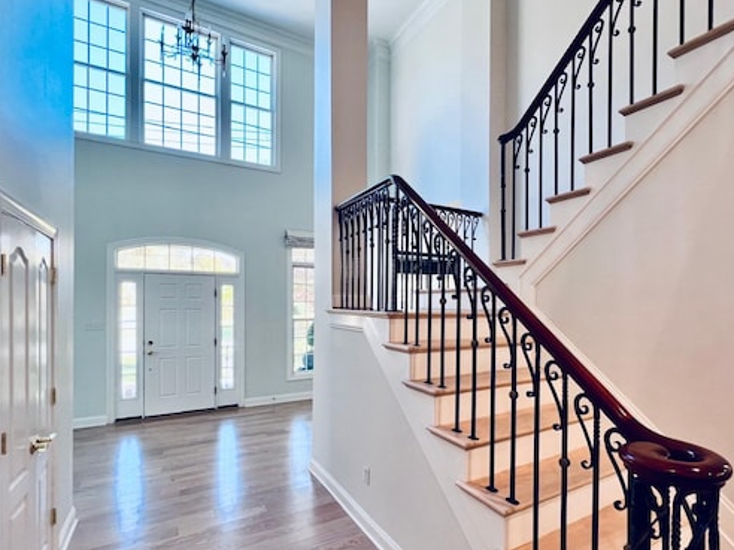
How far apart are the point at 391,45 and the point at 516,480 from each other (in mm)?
7731

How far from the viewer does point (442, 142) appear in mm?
6380

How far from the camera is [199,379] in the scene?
6.22 metres

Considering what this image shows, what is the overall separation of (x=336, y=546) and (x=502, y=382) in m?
1.51

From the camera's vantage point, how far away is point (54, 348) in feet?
8.75

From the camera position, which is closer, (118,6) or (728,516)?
(728,516)

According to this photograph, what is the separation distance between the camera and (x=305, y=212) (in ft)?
23.3

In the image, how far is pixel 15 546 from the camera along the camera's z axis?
1909 mm

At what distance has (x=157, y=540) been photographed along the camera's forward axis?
2.81 m

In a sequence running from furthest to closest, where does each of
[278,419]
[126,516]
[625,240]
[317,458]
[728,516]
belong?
1. [278,419]
2. [317,458]
3. [126,516]
4. [625,240]
5. [728,516]

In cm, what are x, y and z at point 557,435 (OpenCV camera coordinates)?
(108, 91, 226)

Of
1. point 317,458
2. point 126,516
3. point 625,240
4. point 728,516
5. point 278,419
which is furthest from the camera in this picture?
point 278,419

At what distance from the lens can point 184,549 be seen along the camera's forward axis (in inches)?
106

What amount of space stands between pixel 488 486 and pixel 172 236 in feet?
18.4

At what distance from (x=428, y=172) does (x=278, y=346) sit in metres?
3.66

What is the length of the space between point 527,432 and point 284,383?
5.24 metres

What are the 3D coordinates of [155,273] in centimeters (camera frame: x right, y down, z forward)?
(-289, 0, 607)

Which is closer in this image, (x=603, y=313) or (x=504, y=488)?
(x=504, y=488)

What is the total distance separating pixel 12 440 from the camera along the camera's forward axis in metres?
1.90

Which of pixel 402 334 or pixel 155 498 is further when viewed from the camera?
pixel 155 498

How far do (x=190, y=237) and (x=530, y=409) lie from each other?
17.5ft

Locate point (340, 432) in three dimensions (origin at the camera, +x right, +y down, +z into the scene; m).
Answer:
(-0.19, 1.25, 3.27)

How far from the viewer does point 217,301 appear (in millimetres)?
6432
